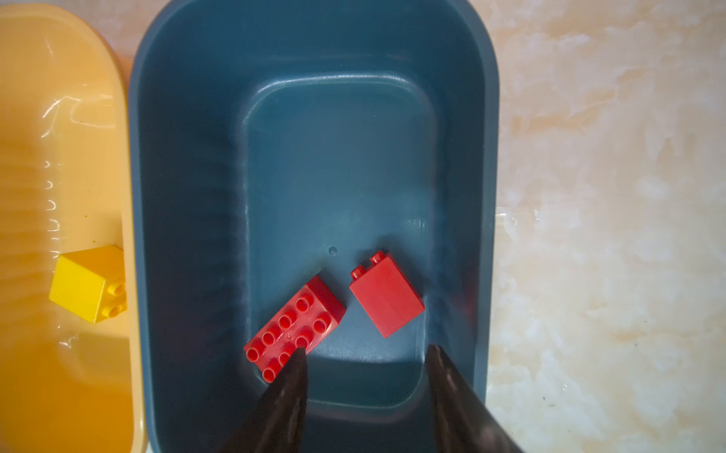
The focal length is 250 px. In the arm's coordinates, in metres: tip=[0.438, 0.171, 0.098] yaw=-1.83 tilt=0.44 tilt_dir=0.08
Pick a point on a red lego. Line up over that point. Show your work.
Red lego: pixel (311, 315)
Spot straight below the gripper: (379, 298)
Error right in the image ≈ -0.043 m
Error up in the image ≈ -0.012 m
Image right, in the arm's axes = (cos(yaw), sin(yaw)) = (cos(-1.83), sin(-1.83)) = (-0.256, -0.967)
Image up, in the arm's axes = (-sin(yaw), cos(yaw)) = (0.967, -0.256)
Move = error right × image right + error up × image up = -0.043 × (-0.256, -0.967) + (-0.012) × (0.967, -0.256) = (-0.001, 0.045) m
Goal = tip + move = (0.438, 0.171) + (-0.001, 0.045) = (0.437, 0.216) m
Length of the move = √((-0.001)² + 0.045²) = 0.045 m
Already lined up (within 0.02 m)? 0.045 ≥ 0.02, so no
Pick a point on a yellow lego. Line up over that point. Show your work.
Yellow lego: pixel (87, 288)
Spot straight below the gripper: (379, 298)
Error right in the image ≈ -0.191 m
Error up in the image ≈ 0.003 m
Image right, in the arm's axes = (cos(yaw), sin(yaw)) = (cos(-1.83), sin(-1.83)) = (-0.256, -0.967)
Image up, in the arm's axes = (-sin(yaw), cos(yaw)) = (0.967, -0.256)
Move = error right × image right + error up × image up = -0.191 × (-0.256, -0.967) + 0.003 × (0.967, -0.256) = (0.052, 0.184) m
Goal = tip + move = (0.438, 0.171) + (0.052, 0.184) = (0.490, 0.355) m
Length of the move = √(0.052² + 0.184²) = 0.191 m
Already lined up (within 0.02 m)? 0.191 ≥ 0.02, so no
